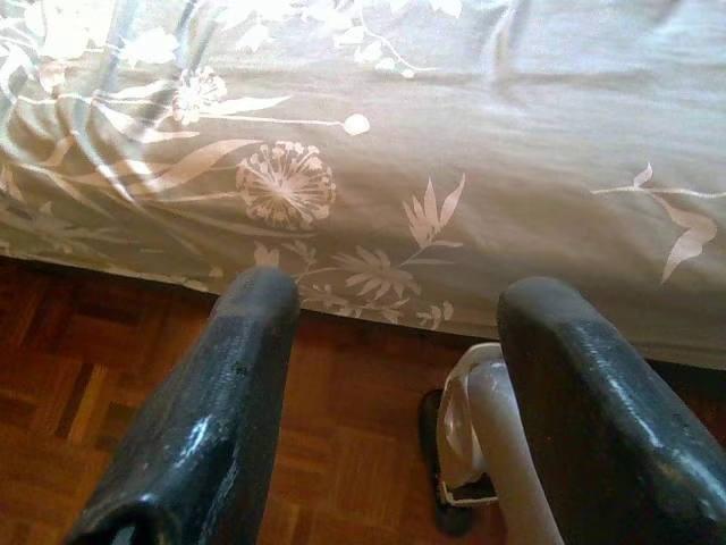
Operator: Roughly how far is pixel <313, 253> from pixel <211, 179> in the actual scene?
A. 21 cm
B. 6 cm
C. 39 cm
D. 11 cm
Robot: D.
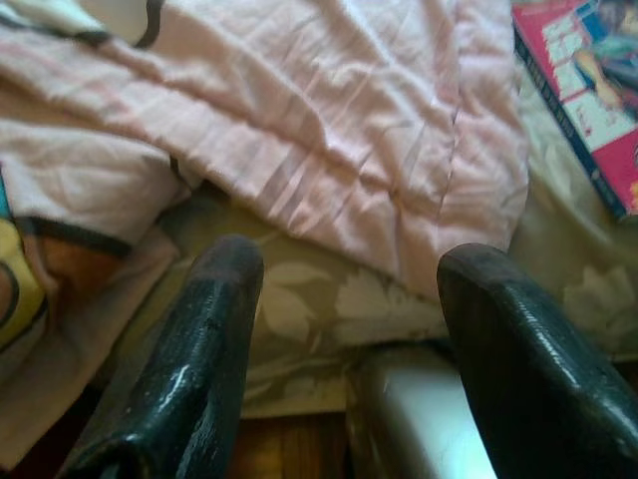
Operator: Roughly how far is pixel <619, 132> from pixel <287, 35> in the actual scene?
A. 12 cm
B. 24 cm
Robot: B.
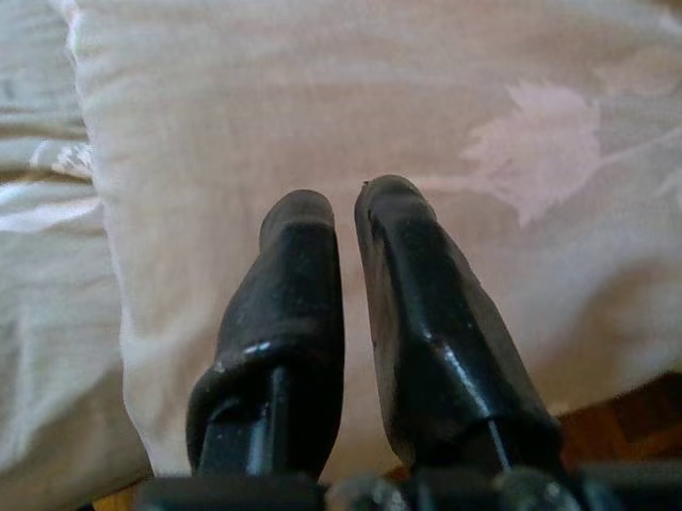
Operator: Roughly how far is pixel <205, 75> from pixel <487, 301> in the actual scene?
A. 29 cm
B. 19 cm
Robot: B.
